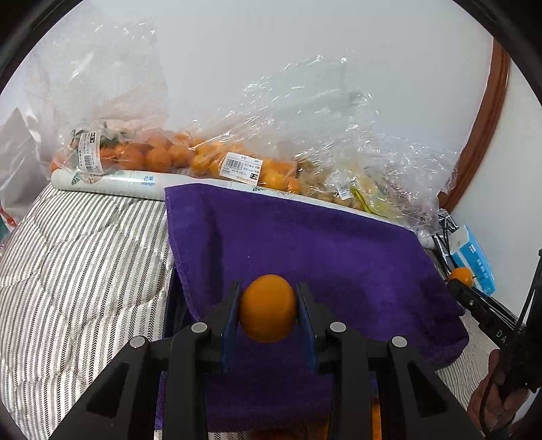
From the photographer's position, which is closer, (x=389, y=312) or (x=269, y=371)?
(x=269, y=371)

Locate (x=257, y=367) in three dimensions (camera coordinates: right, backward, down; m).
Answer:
(-0.006, -0.128, 0.095)

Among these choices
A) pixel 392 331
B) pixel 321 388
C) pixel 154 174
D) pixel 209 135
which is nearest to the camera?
pixel 321 388

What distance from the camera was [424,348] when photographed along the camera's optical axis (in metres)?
0.164

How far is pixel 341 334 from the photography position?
0.070 meters

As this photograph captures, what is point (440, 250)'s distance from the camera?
12.14 inches

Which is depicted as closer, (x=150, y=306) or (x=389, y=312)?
(x=150, y=306)

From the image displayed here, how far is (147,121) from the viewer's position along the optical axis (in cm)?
23.3

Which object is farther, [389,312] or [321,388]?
[389,312]

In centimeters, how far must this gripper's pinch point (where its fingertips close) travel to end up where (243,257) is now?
7.2

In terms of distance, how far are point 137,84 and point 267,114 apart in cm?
18.3

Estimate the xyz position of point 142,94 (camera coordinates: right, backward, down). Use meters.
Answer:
(-0.149, -0.173, -0.168)

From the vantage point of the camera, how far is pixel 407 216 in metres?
0.284

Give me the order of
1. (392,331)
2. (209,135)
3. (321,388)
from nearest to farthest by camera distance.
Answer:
(321,388), (392,331), (209,135)

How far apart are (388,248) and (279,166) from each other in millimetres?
203

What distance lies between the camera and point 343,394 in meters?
0.043

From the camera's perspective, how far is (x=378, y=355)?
0.061 m

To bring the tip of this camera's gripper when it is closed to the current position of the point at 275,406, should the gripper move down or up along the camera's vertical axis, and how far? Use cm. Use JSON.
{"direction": "down", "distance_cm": 8.3}

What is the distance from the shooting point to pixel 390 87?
0.278 m

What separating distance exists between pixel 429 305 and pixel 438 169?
0.213 metres

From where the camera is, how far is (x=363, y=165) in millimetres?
301

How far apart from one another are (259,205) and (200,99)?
20.6cm

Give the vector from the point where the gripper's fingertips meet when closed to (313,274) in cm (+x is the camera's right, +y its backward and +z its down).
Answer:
(4.8, -7.6, 0.5)

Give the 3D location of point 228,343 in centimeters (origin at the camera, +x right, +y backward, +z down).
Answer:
(-1.5, -7.4, 4.3)

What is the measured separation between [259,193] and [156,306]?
15.6cm

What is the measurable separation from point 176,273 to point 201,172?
0.187 meters

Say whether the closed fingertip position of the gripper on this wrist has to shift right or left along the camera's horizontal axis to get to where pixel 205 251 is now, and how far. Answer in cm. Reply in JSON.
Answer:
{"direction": "left", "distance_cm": 4.8}
